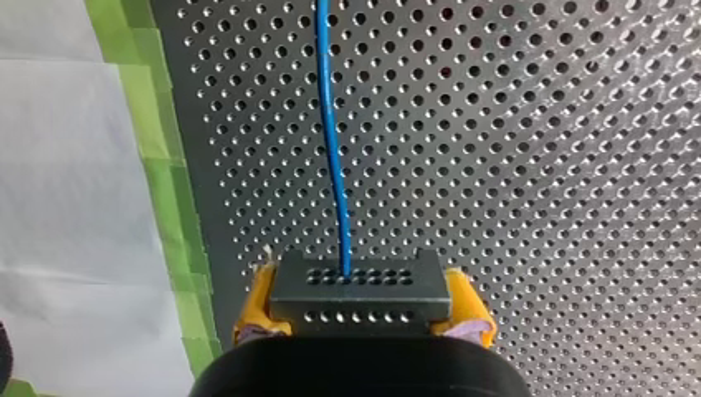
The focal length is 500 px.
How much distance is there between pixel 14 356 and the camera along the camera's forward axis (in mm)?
644

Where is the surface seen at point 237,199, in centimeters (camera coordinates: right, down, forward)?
(-10.4, -1.2, 44.8)

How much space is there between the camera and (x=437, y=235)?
442 millimetres

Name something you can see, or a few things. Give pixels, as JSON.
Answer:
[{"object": "blue cable", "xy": [331, 141]}, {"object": "black perforated connector", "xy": [361, 290]}]

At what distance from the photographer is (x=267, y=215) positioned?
0.453 metres

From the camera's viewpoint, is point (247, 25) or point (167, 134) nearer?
point (247, 25)

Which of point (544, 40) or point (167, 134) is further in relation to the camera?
point (167, 134)

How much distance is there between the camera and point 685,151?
374 mm

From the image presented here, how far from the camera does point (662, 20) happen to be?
1.082 ft

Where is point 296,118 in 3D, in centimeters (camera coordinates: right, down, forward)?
(-4.5, -7.5, 39.9)

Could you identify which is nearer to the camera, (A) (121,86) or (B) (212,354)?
(A) (121,86)

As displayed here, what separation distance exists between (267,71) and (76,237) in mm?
285

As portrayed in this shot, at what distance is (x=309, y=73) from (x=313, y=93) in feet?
0.049

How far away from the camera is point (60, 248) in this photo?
52.7cm

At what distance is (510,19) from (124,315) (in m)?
0.488

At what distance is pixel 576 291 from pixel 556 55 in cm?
22.0

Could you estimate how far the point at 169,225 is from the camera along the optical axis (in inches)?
18.68

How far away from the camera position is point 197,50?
0.380 m
